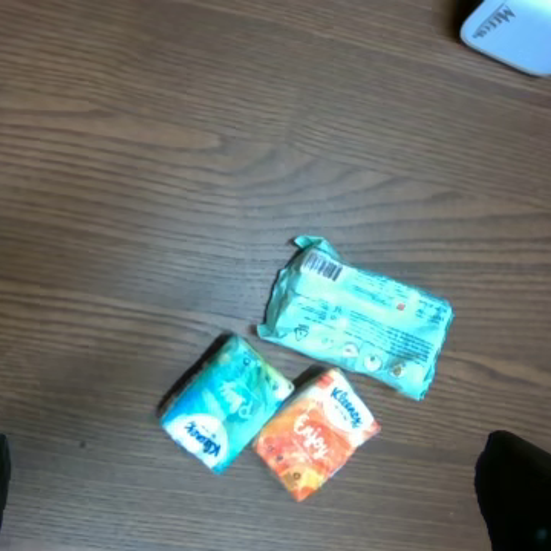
(1) How far in the gripper's pointing direction does the pale green wipes packet lie beyond the fingertips? Tell me briefly.
Solution: Approximately 21.3 cm.
(2) What's the lateral misalignment of the pale green wipes packet relative to the jaws? Answer in a sentence.
Solution: It comes to 7.6 cm to the right.
